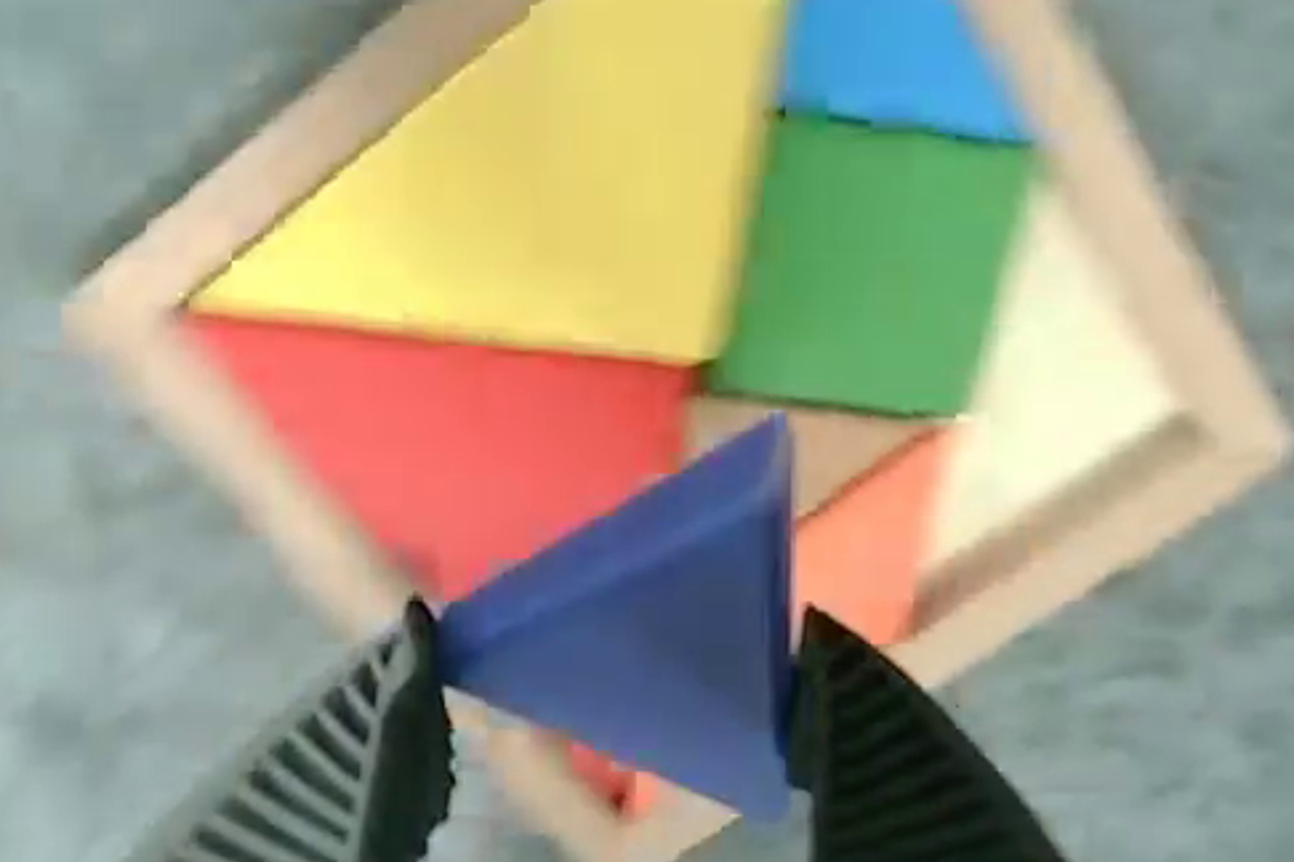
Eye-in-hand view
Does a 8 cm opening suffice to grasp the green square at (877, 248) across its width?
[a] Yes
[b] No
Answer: a
